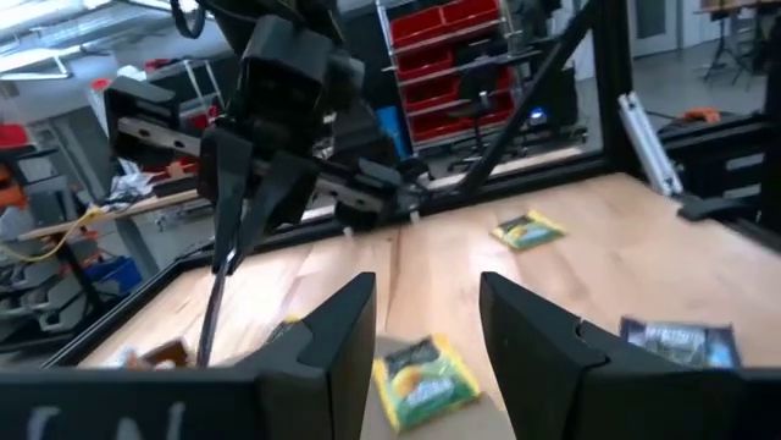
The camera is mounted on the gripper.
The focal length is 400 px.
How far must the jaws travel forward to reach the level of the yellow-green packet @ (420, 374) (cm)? 13.9
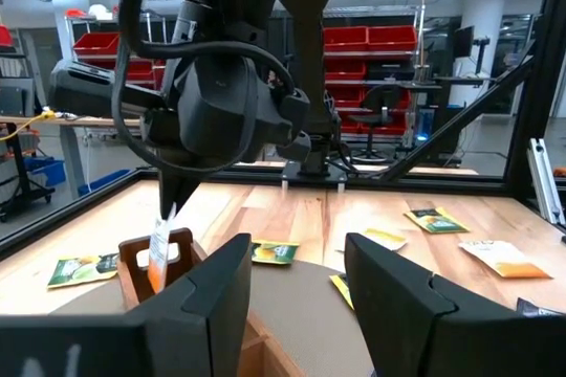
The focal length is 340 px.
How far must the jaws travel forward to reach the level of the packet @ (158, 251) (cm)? 14.7
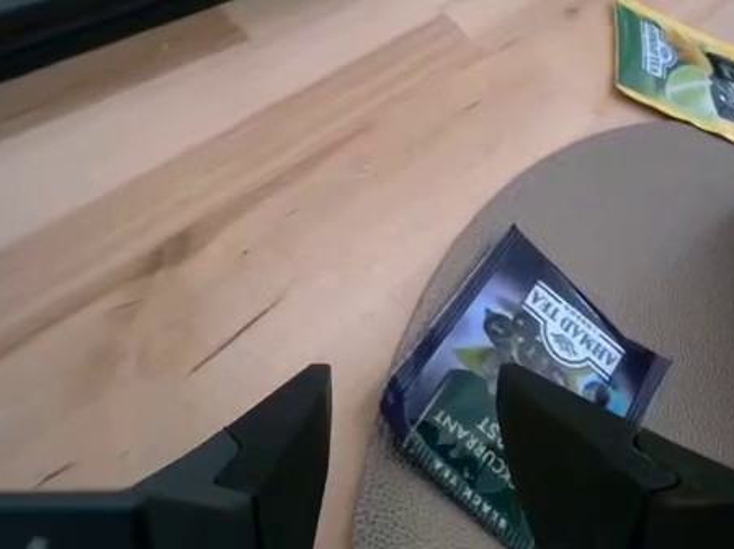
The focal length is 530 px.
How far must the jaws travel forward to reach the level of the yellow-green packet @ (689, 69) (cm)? 15.6
